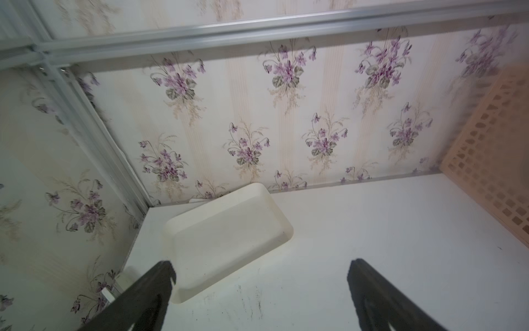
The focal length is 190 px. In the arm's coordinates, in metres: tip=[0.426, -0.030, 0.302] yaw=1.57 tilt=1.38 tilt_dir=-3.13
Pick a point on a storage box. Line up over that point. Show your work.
Storage box: at (226, 237)
Spot straight below the gripper: below the image
Gap right in the image ~ -0.104 m
Gap up in the image ~ 0.200 m
Image right, in the arm's axes = (cos(yaw), sin(yaw)) = (cos(1.57), sin(1.57)) = (0.001, 1.000)
Image up, in the arm's axes = (-sin(yaw), cos(yaw)) = (-1.000, 0.001)
Move = gap right * image right + gap up * image up = -0.104 * (0.001, 1.000) + 0.200 * (-1.000, 0.001) = (-0.200, -0.104) m
Goal = tip + move = (0.426, -0.030) + (-0.200, -0.104) = (0.226, -0.134) m
Length of the move = sqrt((-0.200)**2 + (-0.104)**2) = 0.225 m
Lined up before the move (within 0.02 m)? 0.225 >= 0.02, so no
